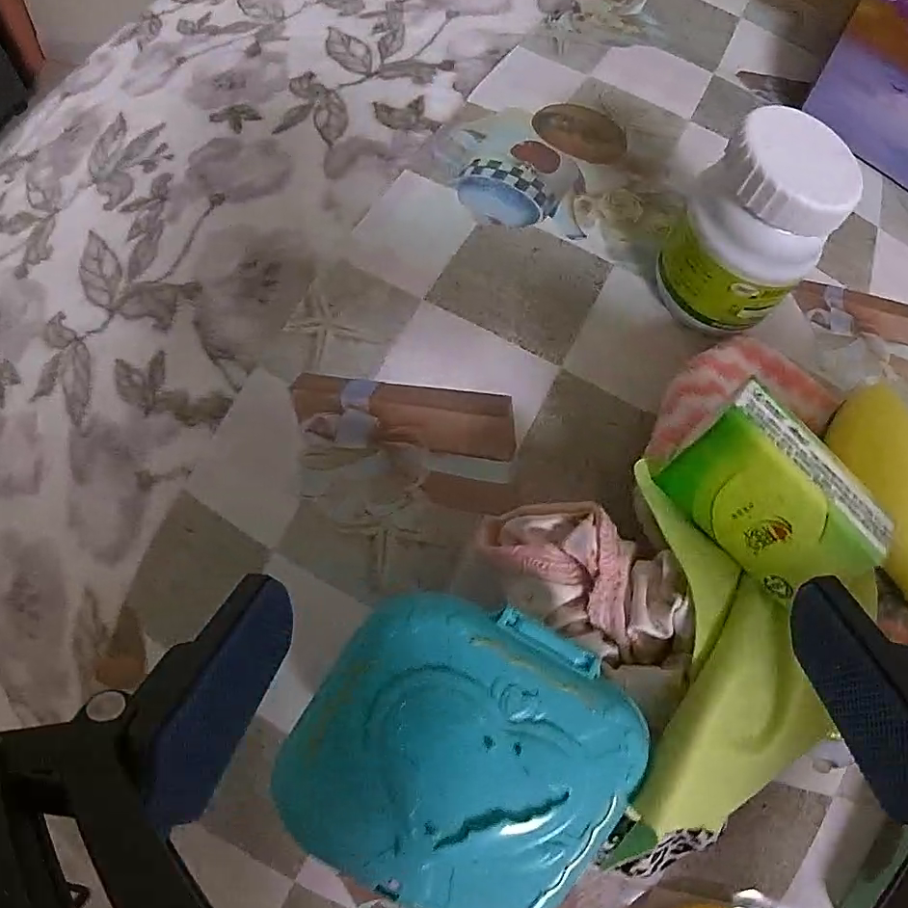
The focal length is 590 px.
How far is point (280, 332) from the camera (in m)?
0.241
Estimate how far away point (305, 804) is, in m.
0.113
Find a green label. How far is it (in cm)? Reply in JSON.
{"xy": [697, 280], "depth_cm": 23.1}
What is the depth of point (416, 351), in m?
0.246
